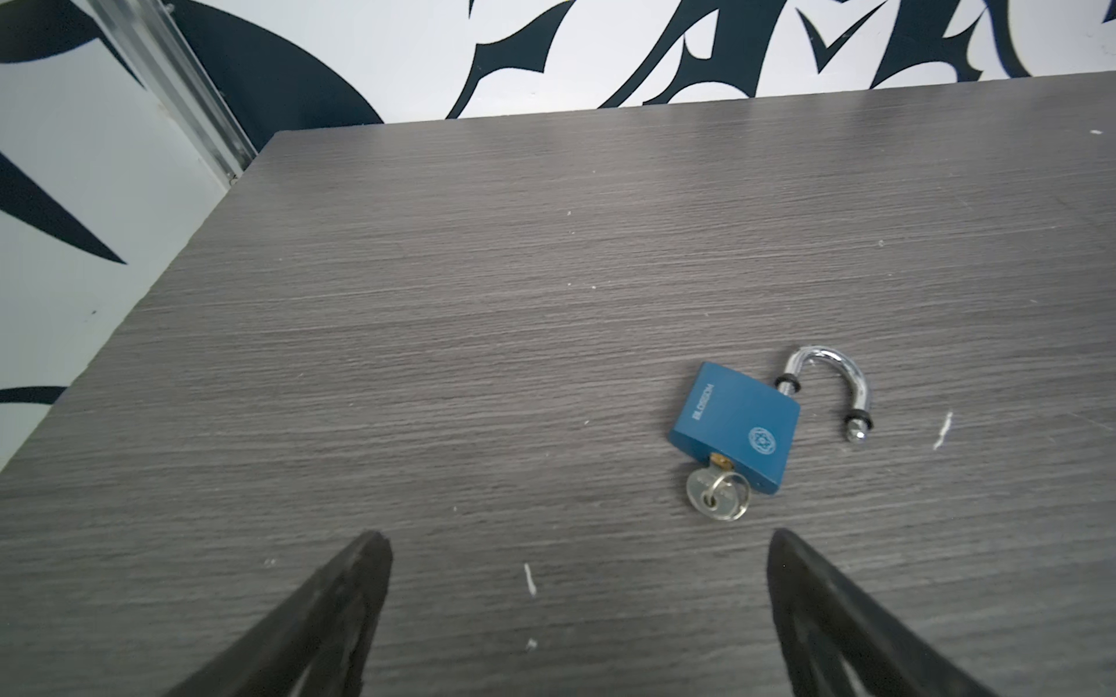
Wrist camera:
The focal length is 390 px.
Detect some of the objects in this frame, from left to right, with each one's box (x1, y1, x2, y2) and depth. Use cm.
1. blue padlock: [668, 346, 872, 520], 16.1 cm
2. silver key: [686, 454, 751, 521], 15.2 cm

